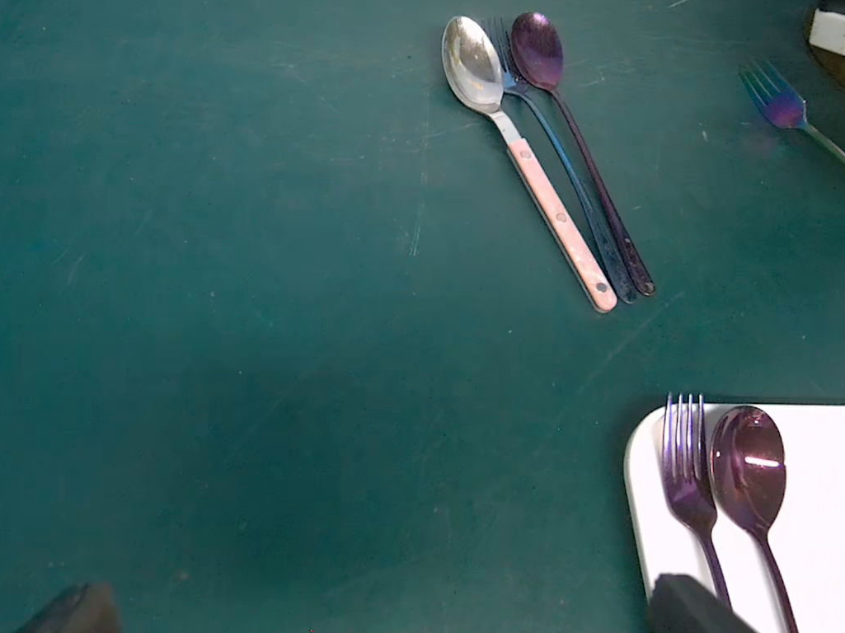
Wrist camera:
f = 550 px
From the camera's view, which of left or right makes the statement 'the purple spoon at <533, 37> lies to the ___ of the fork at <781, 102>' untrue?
Right.
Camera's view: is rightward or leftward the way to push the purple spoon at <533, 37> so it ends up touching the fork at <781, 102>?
Rightward.
